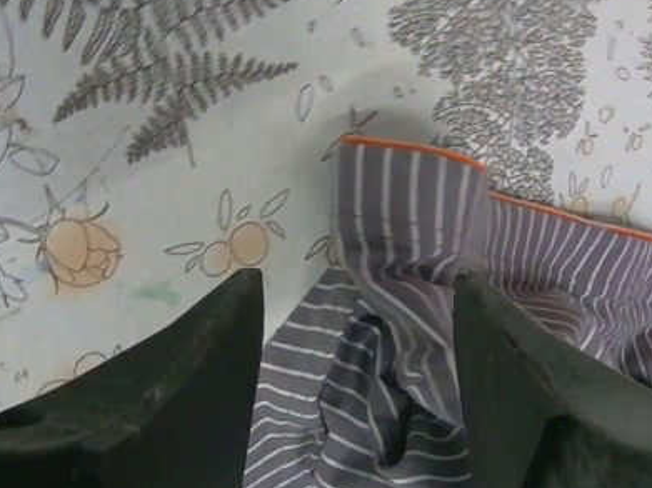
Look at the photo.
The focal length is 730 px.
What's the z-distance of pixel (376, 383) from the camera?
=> about 206 millimetres
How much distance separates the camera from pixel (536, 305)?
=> about 233 millimetres
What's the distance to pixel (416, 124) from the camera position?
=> about 216 millimetres
